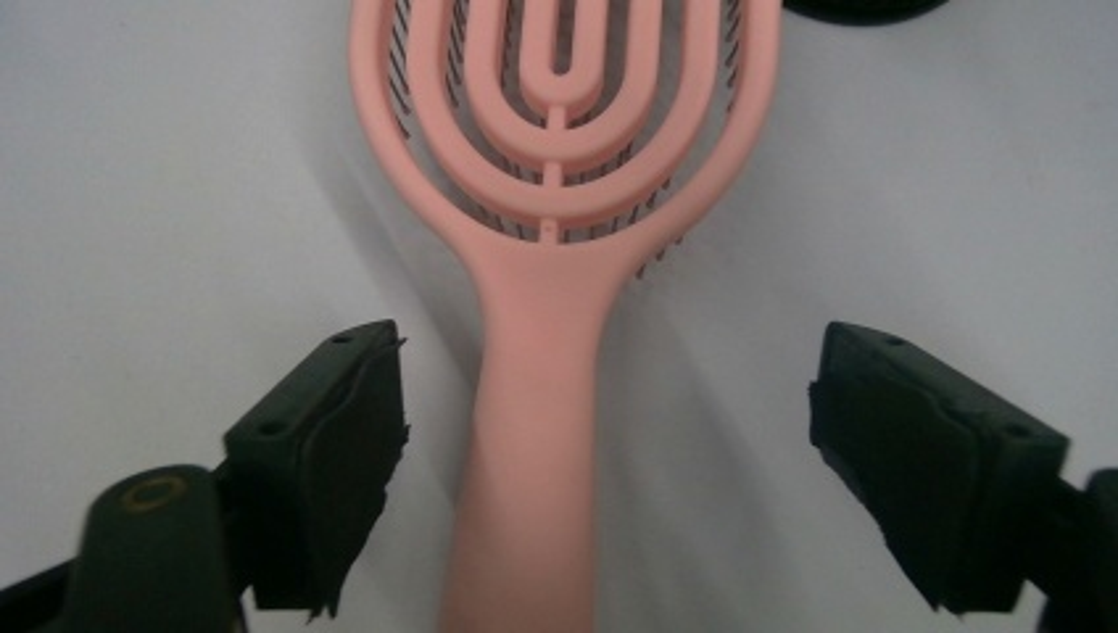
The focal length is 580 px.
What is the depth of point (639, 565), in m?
0.117
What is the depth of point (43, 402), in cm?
11.6
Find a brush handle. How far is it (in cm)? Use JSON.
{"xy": [523, 557], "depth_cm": 8.7}
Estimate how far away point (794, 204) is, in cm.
13.5
